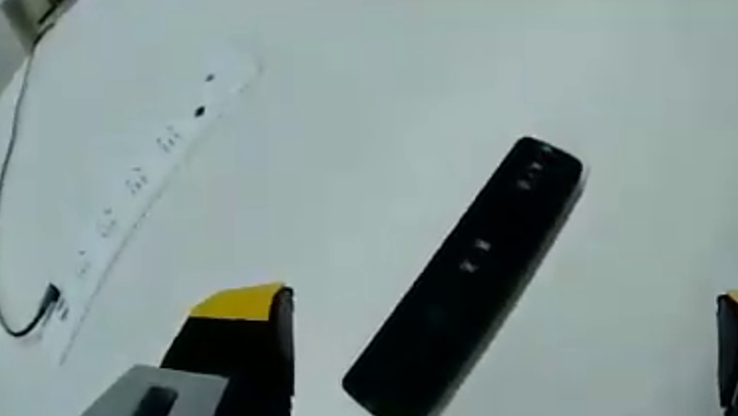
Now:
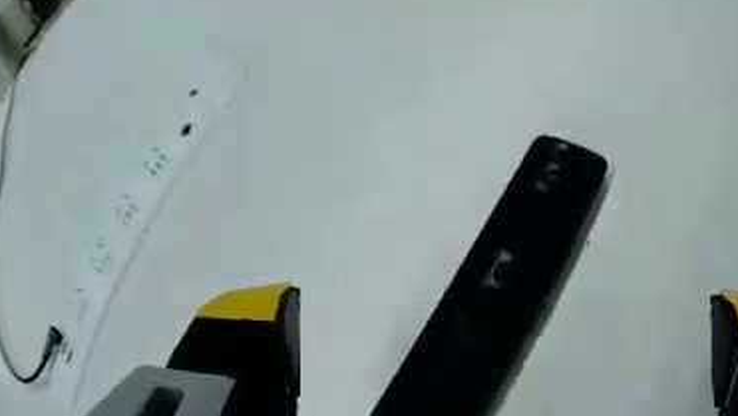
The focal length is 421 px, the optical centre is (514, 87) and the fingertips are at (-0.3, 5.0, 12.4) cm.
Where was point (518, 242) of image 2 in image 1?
[495, 233]
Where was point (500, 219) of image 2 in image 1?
[479, 211]
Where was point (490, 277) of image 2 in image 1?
[466, 262]
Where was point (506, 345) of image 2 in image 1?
[475, 323]
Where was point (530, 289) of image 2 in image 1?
[501, 275]
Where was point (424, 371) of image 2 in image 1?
[396, 342]
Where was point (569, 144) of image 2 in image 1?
[552, 147]
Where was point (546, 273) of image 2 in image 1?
[518, 261]
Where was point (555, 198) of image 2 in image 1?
[534, 195]
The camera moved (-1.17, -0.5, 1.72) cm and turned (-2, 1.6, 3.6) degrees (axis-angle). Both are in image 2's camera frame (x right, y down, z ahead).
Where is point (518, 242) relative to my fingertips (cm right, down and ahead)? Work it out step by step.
In image 1: (495, 233)
Lens distortion: small
Without the rotation = (495, 233) rotated by (2, -1.6, -3.6) degrees = (492, 218)
Shift in x = 492 - 518 = -26 px
Pixels from centre = 492 - 514 = -22 px
Depth = (focal length · move right - pixels from centre · move ahead) / shift = (421 · (-1.17) - (-22) · 1.72) / (-26) = (-492.57 - (-37.84)) / (-26) = -454.73 / (-26) = 17.5 cm
Right of the camera ≈ 0.2 cm
Down from the camera ≈ 6.8 cm
Offset = (right, down, depth) - fingertips = (0.2, 6.8, 17.5) - (-0.3, 5.0, 12.4) = (0.5, 1.8, 5.1) cm
Between the fingers? no
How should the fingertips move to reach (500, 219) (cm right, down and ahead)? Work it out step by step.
In image 1: (479, 211)
Lens distortion: small
Without the rotation = (479, 211) rotated by (2, -1.6, -3.6) degrees = (475, 198)
Shift in x = 475 - 500 = -25 px
Pixels from centre = 475 - 514 = -39 px
Depth = (focal length · move right - pixels from centre · move ahead) / shift = (421 · (-1.17) - (-39) · 1.72) / (-25) = (-492.57 - (-67.08)) / (-25) = -425.49 / (-25) = 17.0 cm
Right of the camera ≈ -0.6 cm
Down from the camera ≈ 5.6 cm
Offset = (right, down, depth) - fingertips = (-0.6, 5.6, 17.0) - (-0.3, 5.0, 12.4) = (-0.3, 0.6, 4.6) cm
Between the fingers? no
